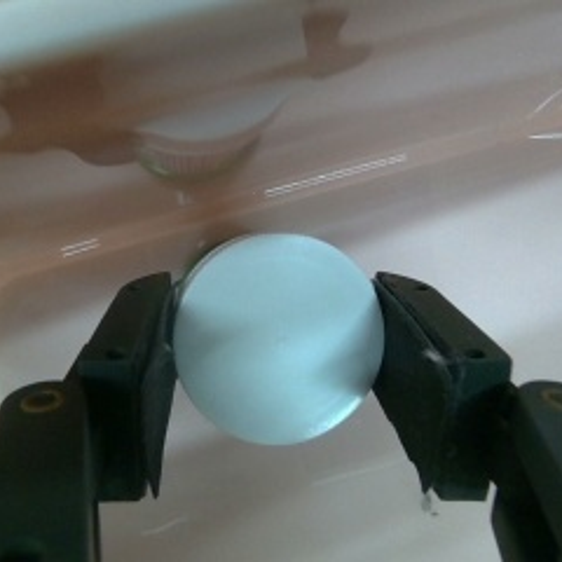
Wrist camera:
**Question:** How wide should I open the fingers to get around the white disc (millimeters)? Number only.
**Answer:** 37

